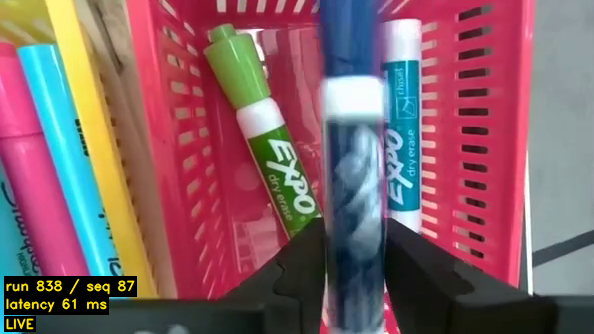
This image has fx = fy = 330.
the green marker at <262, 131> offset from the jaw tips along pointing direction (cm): 2.3
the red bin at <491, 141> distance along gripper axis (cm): 1.9
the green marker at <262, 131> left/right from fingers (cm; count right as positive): -3.2
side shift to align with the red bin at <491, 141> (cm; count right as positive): 5.2
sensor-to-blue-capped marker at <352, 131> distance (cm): 7.3
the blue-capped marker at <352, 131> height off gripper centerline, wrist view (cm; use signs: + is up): 3.9
